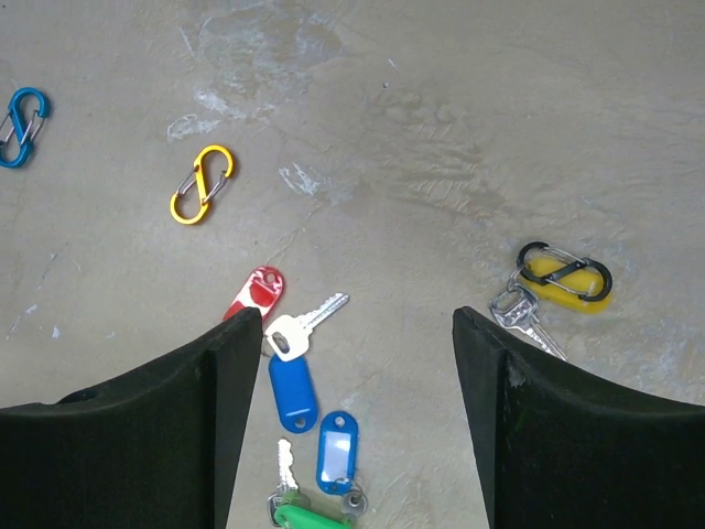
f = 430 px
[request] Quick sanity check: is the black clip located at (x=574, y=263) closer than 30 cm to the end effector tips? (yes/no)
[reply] yes
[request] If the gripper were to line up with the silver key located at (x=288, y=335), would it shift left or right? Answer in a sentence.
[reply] Aligning the TCP with the silver key located at (x=288, y=335) requires a shift to the left.
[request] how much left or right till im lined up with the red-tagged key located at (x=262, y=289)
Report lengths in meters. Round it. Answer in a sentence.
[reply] Lining my fingers up with the red-tagged key located at (x=262, y=289) takes a sideways move of 0.06 m to the left.
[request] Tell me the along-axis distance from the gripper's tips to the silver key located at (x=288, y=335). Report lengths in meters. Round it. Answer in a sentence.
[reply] In the pointing direction, the distance still to close between the jaws and the silver key located at (x=288, y=335) is 0.05 m.
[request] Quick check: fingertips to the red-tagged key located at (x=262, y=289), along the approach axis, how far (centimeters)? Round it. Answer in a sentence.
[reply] The approach depth from the fingertips to the red-tagged key located at (x=262, y=289) is about 7 cm.
